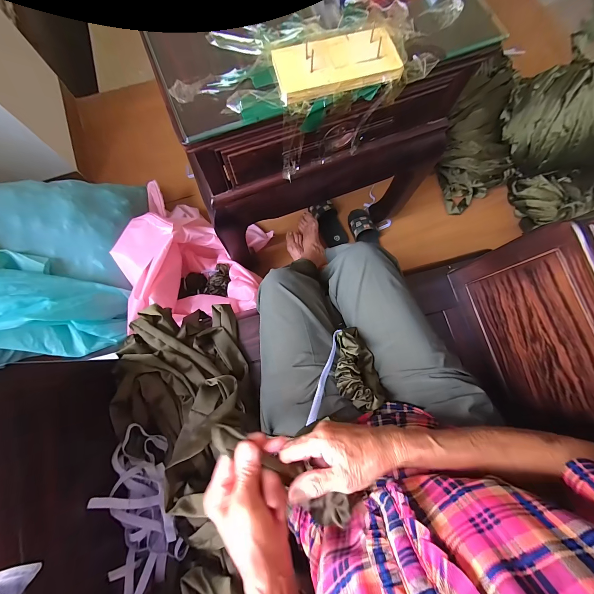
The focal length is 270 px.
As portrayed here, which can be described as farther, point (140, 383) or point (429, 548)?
point (140, 383)

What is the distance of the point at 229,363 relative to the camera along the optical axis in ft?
1.62

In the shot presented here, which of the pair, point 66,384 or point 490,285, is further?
point 490,285

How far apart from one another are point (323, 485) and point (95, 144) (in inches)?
62.49

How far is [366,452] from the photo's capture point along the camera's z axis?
273mm

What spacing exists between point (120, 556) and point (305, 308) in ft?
1.48

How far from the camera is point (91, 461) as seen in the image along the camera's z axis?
37.5 cm

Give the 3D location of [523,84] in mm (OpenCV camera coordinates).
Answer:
(805, -757, 953)

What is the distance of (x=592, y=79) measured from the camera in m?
0.81

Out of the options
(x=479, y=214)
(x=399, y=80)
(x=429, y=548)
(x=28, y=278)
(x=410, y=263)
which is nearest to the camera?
(x=429, y=548)

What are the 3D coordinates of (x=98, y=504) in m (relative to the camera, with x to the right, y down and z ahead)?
(-0.268, 0.280, 0.362)

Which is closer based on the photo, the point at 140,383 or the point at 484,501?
the point at 484,501

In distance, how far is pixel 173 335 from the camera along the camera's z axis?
0.49 metres

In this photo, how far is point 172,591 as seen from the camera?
38.3 centimetres

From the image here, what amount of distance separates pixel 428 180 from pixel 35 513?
5.300ft

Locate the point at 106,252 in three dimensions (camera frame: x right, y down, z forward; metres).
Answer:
(-0.498, -0.117, 0.703)

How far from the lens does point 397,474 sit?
1.012 ft

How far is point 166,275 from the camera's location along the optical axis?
0.75 metres

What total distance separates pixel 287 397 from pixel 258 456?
143 mm

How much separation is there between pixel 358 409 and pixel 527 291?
306 millimetres

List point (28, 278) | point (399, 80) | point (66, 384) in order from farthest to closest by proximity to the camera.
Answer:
point (28, 278)
point (399, 80)
point (66, 384)

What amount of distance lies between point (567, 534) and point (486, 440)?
0.353ft

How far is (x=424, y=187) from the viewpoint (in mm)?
1353
